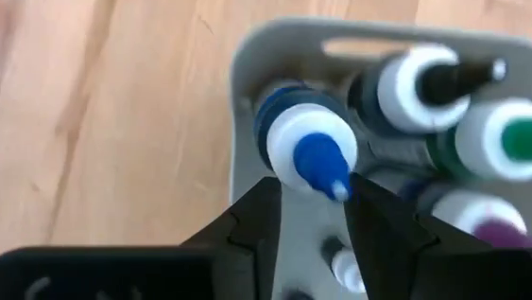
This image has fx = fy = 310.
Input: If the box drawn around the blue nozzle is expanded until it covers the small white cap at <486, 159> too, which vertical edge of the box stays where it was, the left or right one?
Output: Left
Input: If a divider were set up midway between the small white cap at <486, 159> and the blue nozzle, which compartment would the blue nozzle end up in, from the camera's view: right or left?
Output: Left
